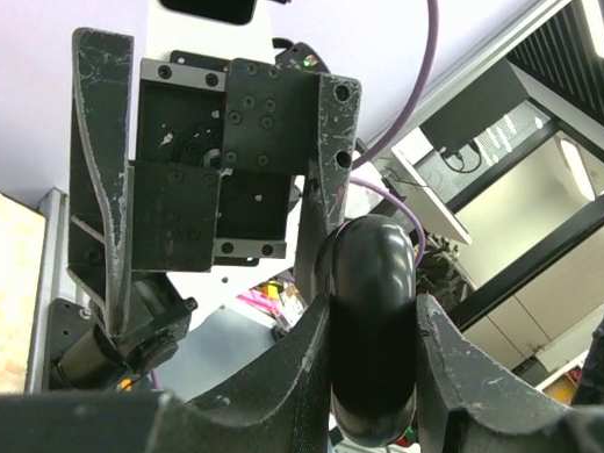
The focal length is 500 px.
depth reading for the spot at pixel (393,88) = 0.797 m.
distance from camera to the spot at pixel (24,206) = 0.755 m.
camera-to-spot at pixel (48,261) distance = 0.652 m.
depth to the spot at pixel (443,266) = 5.385 m.
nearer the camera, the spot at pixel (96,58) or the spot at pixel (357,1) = The spot at pixel (96,58).
